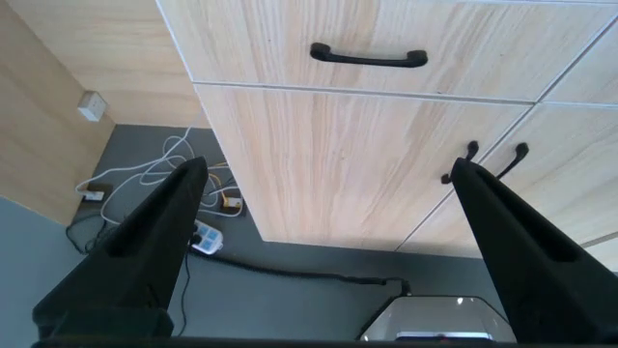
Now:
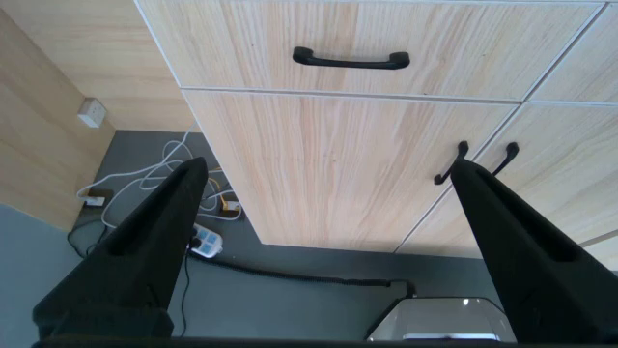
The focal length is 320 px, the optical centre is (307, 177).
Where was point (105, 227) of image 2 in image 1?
[104, 222]
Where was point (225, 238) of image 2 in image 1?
[226, 234]
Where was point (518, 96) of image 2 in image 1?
[532, 96]
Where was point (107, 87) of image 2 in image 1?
[108, 80]
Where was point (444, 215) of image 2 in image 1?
[448, 214]
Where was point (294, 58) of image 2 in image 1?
[312, 54]
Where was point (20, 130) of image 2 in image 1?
[20, 123]
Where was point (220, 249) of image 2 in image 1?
[221, 246]
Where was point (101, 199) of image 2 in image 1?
[101, 194]
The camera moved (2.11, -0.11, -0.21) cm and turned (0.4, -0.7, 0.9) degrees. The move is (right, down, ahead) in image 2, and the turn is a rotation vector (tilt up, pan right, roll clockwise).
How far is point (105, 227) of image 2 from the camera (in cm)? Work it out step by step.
Match in image 1: (104, 222)
Lens distortion: small
Without the rotation = (104, 222) rotated by (-0.4, 0.7, -0.9) degrees = (110, 227)
Disparity in x = 110 - 105 = 5 px, too small to triangulate
Depth by eye ~ 111.1 cm
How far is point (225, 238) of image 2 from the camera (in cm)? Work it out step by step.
Match in image 1: (226, 234)
Lens distortion: small
Without the rotation = (226, 234) rotated by (-0.4, 0.7, -0.9) degrees = (231, 237)
Disparity in x = 231 - 225 = 6 px, too small to triangulate
Depth by eye ~ 108.4 cm
